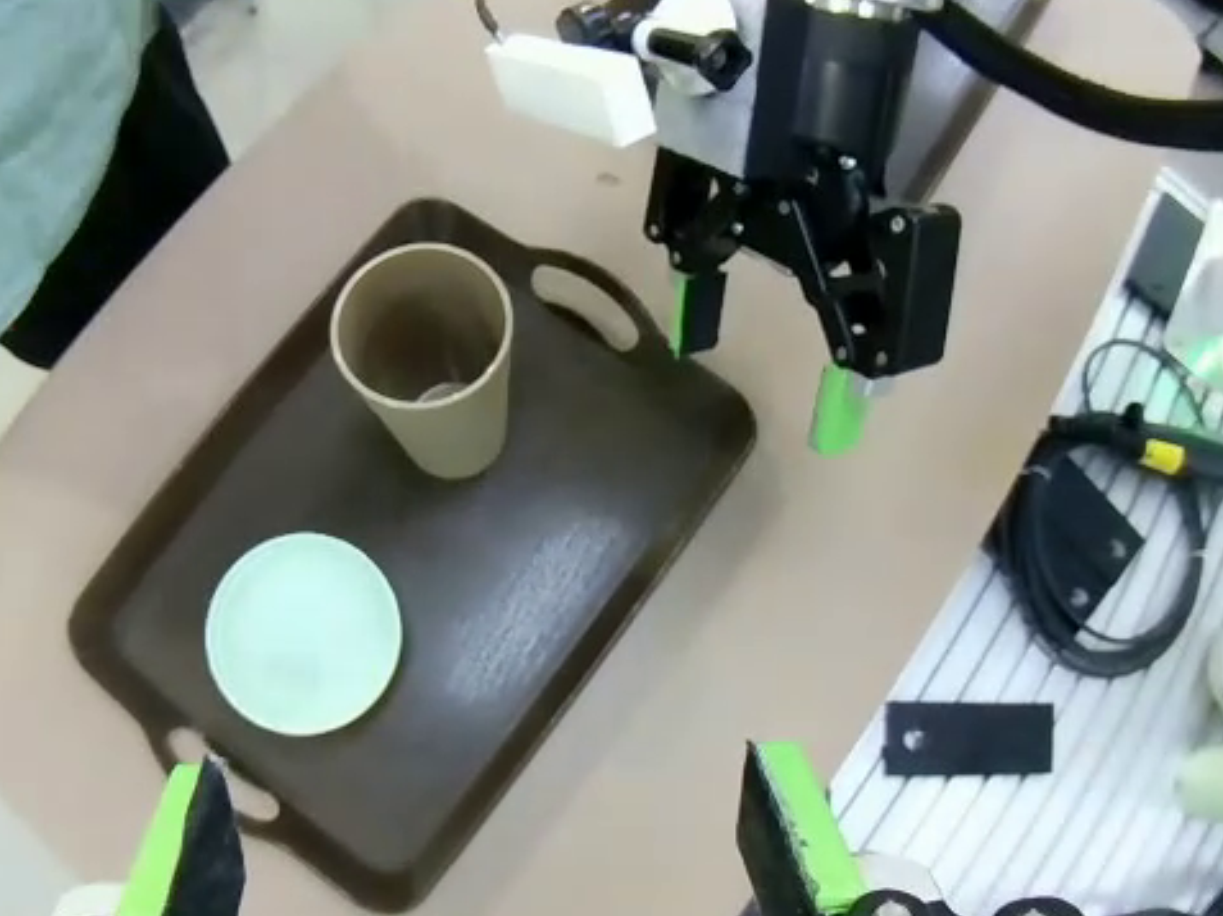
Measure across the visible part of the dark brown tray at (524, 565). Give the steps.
Actual size ≈ 28.7 cm
Edges: (232, 406), (589, 674)
Size in the image = √((589 - 232)² + (674 - 406)²) = 446 px
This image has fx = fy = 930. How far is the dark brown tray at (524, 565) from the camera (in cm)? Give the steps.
Distance from the camera = focal length × actual size / size in the image = 930 × 28.7 / 446 = 59.8 cm
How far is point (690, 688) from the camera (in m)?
0.561
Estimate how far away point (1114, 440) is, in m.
0.725
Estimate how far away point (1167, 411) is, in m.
0.764
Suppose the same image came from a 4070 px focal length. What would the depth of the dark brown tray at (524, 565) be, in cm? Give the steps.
Distance from the camera = focal length × actual size / size in the image = 4070 × 28.7 / 446 = 261.9 cm
